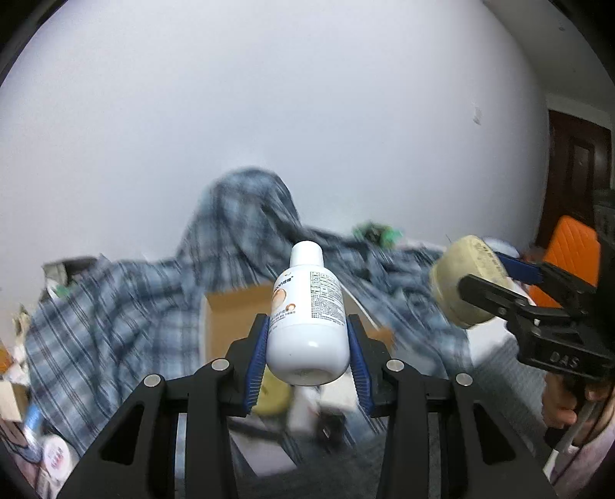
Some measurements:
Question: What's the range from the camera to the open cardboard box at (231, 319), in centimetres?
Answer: Estimated at 39 cm.

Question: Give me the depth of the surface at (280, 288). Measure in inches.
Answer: Estimated at 5 in.

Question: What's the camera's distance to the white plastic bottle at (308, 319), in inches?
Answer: I'd say 4 in.

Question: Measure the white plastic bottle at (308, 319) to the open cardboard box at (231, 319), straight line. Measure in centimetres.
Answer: They're about 33 cm apart.

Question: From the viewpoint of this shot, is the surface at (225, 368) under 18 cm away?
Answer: yes

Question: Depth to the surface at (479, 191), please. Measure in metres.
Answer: 1.03 m.

